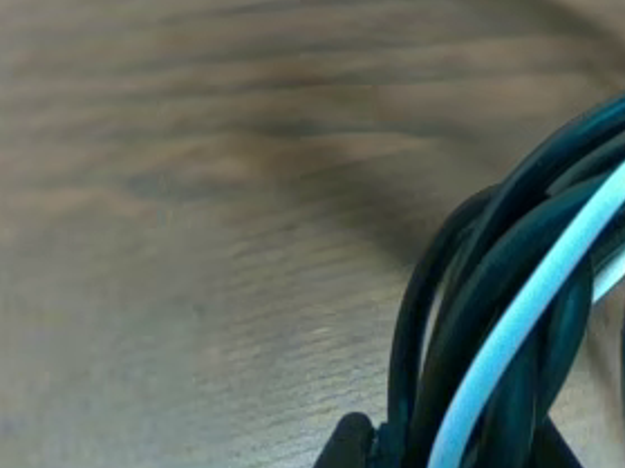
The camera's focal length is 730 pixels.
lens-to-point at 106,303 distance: 9.7 in.
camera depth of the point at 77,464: 9.5 in.
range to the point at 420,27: 10.1 in.
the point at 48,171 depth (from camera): 10.0 in.
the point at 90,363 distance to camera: 9.7 in.
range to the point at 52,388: 9.6 in.
